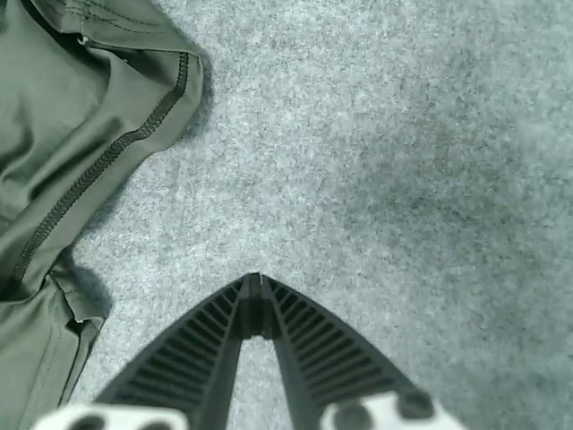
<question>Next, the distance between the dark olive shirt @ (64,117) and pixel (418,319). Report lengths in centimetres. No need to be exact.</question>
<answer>21 cm</answer>
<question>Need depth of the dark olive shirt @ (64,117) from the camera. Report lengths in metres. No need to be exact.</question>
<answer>0.21 m</answer>
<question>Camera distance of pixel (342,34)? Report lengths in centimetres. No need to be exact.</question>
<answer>22 cm</answer>
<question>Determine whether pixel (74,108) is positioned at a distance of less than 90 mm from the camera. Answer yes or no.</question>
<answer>no</answer>
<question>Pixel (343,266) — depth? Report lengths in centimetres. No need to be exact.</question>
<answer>22 cm</answer>
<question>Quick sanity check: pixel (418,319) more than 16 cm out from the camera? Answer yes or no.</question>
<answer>yes</answer>
